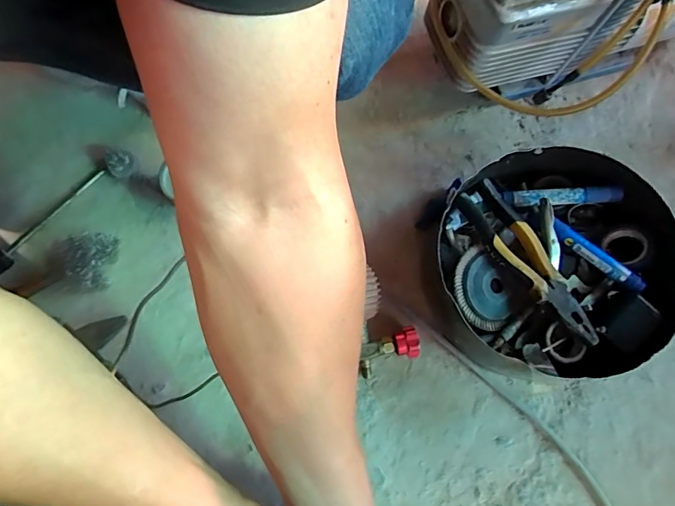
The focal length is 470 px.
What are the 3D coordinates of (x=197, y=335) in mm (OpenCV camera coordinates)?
(-157, 92, 521)

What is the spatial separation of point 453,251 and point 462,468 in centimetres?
23.0

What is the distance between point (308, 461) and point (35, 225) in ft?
1.497

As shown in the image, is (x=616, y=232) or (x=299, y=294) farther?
(x=616, y=232)

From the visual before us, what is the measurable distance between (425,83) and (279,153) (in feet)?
1.555

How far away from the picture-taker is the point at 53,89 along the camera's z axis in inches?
23.55

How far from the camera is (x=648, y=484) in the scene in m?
0.492

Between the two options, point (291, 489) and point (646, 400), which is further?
point (646, 400)

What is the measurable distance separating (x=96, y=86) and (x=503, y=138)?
1.736ft

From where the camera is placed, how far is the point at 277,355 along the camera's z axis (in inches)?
10.12

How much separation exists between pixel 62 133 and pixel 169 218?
0.186 meters

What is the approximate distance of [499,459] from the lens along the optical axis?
0.497m

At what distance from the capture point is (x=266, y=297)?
0.243 metres

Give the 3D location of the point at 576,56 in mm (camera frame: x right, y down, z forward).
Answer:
(280, -231, 546)

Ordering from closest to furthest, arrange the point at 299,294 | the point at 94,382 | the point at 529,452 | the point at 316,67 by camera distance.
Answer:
1. the point at 316,67
2. the point at 299,294
3. the point at 94,382
4. the point at 529,452

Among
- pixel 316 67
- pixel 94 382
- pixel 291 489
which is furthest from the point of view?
pixel 291 489

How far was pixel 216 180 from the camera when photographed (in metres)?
0.216

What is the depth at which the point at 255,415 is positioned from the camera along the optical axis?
11.26 inches

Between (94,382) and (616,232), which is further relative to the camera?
(616,232)

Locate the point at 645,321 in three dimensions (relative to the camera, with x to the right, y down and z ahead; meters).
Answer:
(0.304, 0.067, 0.460)

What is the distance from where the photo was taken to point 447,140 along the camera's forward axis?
0.598m

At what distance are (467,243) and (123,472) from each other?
40.1 cm

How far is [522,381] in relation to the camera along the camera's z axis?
519mm
